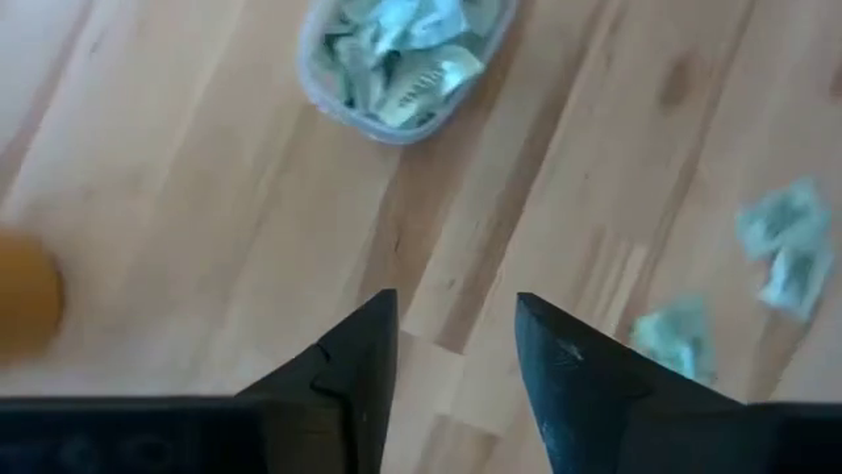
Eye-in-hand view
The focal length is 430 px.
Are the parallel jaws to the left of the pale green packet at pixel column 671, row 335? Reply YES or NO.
YES
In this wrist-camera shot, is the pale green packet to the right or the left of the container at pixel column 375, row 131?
right
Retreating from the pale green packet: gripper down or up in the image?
up
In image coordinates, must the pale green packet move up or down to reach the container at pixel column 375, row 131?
up
